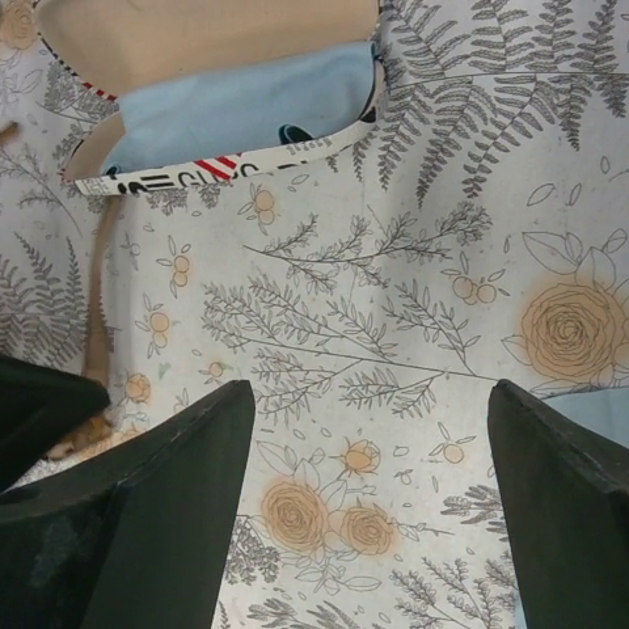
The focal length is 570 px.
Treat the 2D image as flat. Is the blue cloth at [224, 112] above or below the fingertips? In the 2D image, the blue cloth at [224, 112] is above the fingertips.
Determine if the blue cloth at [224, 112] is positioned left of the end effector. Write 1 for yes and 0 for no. 1
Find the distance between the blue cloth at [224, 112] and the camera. Depth: 247 mm.
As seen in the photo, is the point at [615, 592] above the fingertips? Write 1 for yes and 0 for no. 0.
